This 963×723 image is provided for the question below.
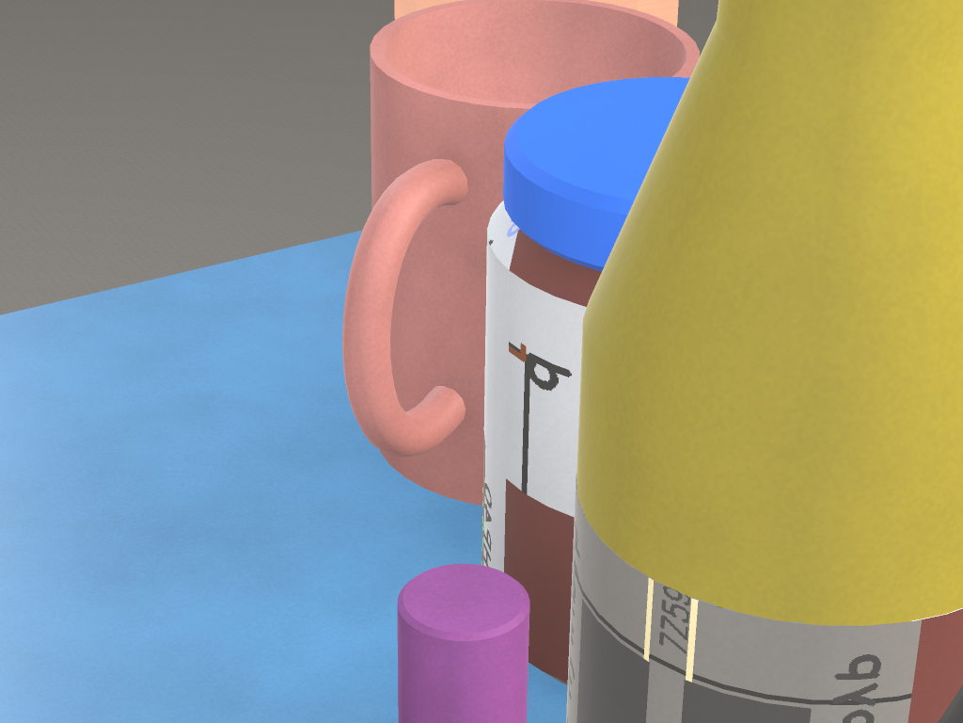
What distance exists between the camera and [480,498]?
0.482 m

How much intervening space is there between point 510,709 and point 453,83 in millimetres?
175

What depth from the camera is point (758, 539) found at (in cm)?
24.1

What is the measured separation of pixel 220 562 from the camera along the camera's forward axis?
1.512ft

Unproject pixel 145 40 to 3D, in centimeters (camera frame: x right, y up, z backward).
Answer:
(-54.5, 52.0, -339.8)

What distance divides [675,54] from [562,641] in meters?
0.144

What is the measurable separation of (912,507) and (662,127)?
0.561 feet

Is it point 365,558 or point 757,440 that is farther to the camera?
point 365,558

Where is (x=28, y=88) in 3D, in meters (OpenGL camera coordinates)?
(-0.691, 0.417, -3.201)

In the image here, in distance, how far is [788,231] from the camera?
0.232m

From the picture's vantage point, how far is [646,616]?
25.6 centimetres

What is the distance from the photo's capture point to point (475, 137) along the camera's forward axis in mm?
441

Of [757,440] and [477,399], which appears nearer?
[757,440]

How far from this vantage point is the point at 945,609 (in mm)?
247

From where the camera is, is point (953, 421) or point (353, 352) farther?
point (353, 352)

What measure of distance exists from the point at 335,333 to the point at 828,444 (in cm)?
33.3

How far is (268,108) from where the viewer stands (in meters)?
3.138

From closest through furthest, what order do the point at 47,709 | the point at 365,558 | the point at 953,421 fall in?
the point at 953,421 → the point at 47,709 → the point at 365,558

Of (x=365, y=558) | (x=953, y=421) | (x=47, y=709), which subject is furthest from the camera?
(x=365, y=558)

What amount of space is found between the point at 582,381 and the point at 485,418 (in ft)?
0.514

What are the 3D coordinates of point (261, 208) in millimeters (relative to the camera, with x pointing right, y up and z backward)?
(-295, 205, -2816)

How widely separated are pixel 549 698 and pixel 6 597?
0.120m

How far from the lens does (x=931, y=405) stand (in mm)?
234
